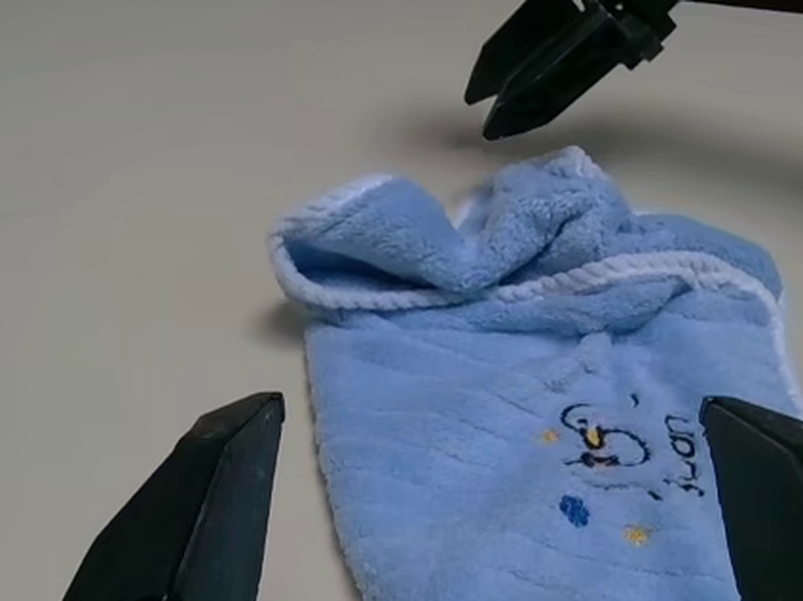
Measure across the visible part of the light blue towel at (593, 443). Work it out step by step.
Real size ≈ 16.8 cm
Endpoints: (330, 497), (801, 402)
Apparent size = √((801 − 330)² + (497 − 402)²) = 480 px
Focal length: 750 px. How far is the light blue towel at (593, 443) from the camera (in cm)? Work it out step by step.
Distance = focal length × real size / apparent size = 750 × 16.8 / 480 = 26.2 cm
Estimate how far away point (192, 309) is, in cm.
31.2
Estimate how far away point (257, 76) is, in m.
0.518
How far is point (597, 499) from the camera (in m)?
0.233
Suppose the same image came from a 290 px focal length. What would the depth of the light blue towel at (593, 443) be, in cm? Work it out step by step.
Distance = focal length × real size / apparent size = 290 × 16.8 / 480 = 10.2 cm
